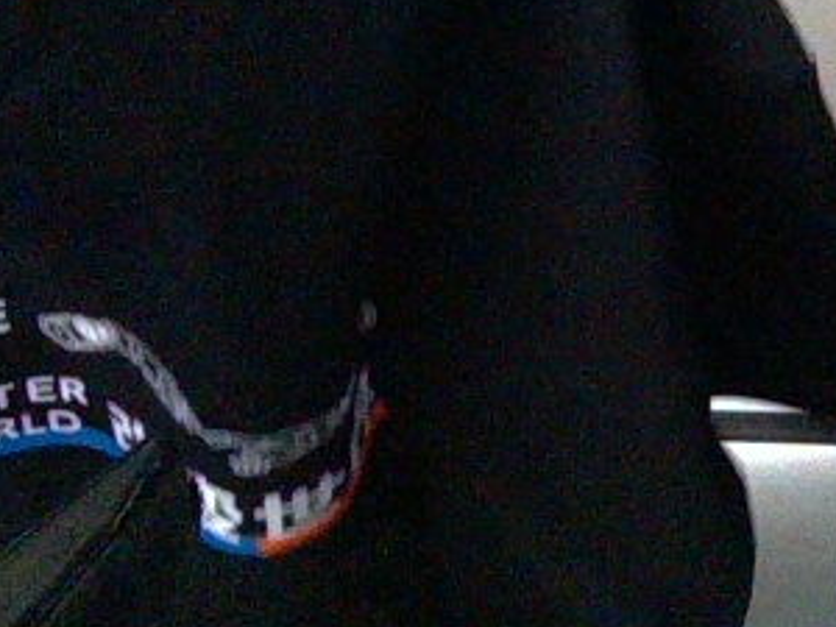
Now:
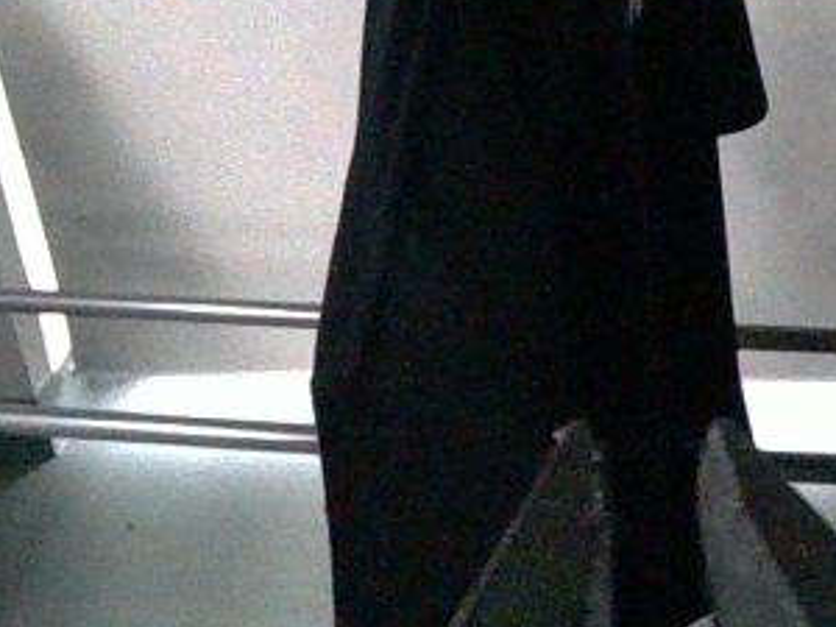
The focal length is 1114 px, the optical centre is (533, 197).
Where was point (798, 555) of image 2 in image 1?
on the gripper
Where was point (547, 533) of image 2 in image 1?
on the gripper
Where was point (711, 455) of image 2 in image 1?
on the gripper
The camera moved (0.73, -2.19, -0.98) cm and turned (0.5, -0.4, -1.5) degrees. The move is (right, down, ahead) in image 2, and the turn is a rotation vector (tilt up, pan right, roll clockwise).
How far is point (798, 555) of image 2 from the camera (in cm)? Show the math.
Same point in image 1: it moves with the camera, so can't triangulate
Depth ≈ 7.8 cm
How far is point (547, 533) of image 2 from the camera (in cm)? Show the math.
Same point in image 1: it moves with the camera, so can't triangulate
Depth ≈ 8.1 cm
